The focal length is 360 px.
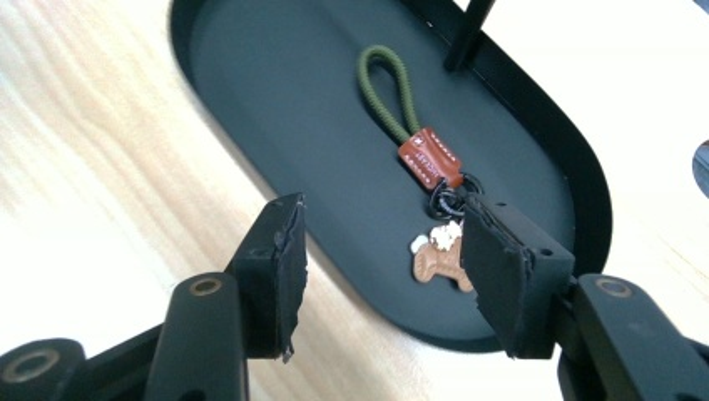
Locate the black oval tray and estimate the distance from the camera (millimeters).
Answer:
(251, 107), 231 millimeters

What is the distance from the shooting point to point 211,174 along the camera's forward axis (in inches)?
8.70

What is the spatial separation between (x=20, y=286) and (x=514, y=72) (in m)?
0.31

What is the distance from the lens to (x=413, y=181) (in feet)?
0.73

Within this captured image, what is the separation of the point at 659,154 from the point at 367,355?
223mm

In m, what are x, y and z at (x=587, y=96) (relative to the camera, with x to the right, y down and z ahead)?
(0.155, -0.069, 0.238)

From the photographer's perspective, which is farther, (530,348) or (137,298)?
(137,298)

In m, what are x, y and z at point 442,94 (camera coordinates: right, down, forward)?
(0.057, -0.068, 0.235)

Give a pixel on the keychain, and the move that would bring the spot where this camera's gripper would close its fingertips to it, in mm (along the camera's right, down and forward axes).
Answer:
[418, 157], offset (30, -32, 104)

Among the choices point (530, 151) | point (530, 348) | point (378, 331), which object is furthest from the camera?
point (530, 151)

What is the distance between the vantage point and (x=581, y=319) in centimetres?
6.4

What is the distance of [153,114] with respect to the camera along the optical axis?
22.8cm

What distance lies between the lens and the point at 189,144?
0.22 meters

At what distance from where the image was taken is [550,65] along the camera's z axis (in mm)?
242

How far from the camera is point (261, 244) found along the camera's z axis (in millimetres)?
75

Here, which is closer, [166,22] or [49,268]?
[49,268]

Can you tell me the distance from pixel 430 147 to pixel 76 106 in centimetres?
22.4

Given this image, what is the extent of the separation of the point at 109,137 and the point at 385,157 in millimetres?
172

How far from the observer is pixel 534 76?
241 millimetres
